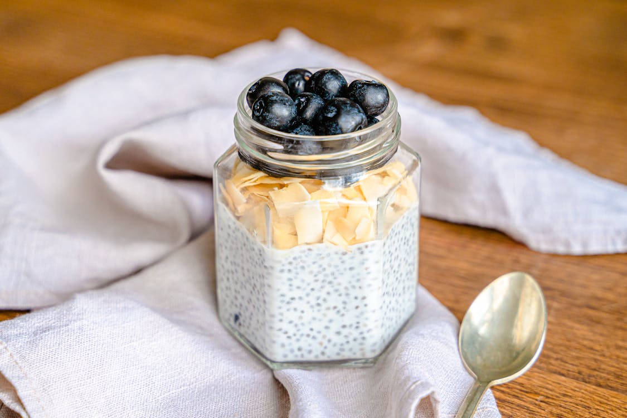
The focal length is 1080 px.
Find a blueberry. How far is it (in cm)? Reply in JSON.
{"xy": [340, 117], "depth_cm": 37.0}
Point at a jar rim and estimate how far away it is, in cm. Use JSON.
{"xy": [325, 146], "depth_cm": 37.1}
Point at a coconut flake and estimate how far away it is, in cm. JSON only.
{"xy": [289, 199], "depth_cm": 37.5}
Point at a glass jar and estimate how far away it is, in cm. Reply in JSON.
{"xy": [316, 241], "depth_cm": 37.9}
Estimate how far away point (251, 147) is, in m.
0.385
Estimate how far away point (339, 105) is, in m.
0.372
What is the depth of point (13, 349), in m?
0.374
